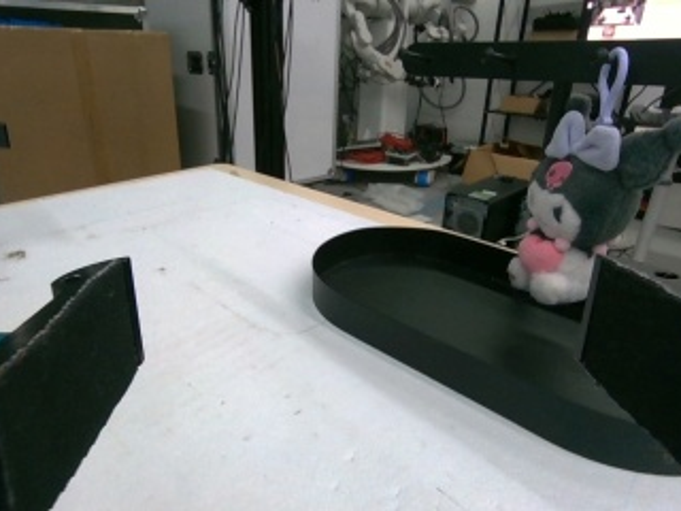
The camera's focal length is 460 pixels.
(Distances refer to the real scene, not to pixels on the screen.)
For the log: distance between the point at (354, 120) and the point at (77, 288)? Answer: about 348 cm
For the log: distance between the point at (313, 414) and the point at (109, 175)? Answer: about 199 cm
For the log: distance between the point at (565, 30) and the point at (169, 367)? Answer: about 333 cm
When you look at this photo, can you tell me which of the two, the point at (543, 103) or the point at (109, 175), is positioned farther away from the camera that took it? Answer: the point at (543, 103)
For the point at (565, 30) and the point at (313, 414), which is farther from the camera? Answer: the point at (565, 30)
Need depth of the point at (354, 120) from the camera. Answer: about 340 cm
quick q: the point at (77, 288) under 3.2 cm from the cam? Answer: no
Looking at this photo, what's the depth of the point at (169, 367)? Answer: about 29 cm
